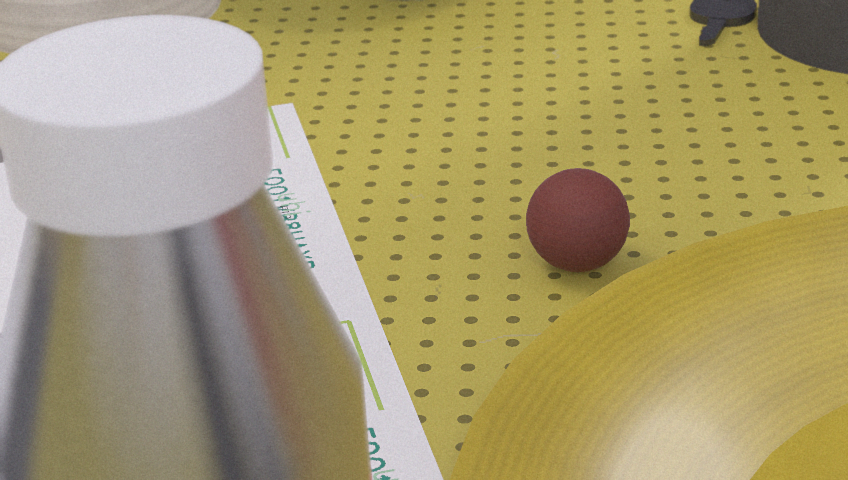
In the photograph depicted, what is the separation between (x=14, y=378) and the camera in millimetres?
194

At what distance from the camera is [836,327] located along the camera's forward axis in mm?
375

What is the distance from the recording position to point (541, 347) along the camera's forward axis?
0.357 m

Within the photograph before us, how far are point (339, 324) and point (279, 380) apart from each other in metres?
0.018

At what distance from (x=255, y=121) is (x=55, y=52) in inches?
1.01

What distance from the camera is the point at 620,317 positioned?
36.9cm

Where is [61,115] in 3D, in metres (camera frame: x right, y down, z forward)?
(-0.038, -0.013, 0.177)

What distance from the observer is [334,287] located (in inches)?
16.52

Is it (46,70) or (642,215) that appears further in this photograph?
(642,215)

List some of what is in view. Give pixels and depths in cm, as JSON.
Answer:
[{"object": "ball", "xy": [577, 220], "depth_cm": 40.5}]

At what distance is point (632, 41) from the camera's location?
544mm

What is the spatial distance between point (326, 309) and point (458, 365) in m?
0.186

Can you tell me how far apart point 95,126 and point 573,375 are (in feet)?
0.635

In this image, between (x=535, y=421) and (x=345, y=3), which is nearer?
(x=535, y=421)

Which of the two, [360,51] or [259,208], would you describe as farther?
[360,51]

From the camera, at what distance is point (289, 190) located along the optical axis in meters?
0.466

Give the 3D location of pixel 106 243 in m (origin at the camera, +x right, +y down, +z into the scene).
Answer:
(-0.035, 0.000, 0.184)

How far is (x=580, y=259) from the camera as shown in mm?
409
